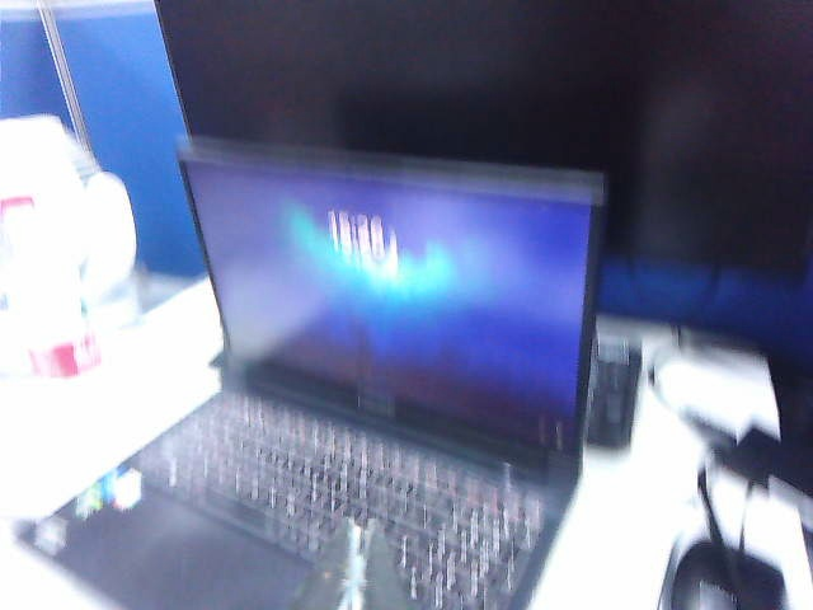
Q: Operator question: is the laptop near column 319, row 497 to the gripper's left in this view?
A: Yes.
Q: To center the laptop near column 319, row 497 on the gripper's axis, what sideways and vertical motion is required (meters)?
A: Left: 0.068 m and down: 0.276 m.
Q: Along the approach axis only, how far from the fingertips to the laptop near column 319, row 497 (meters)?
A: 0.236 m.
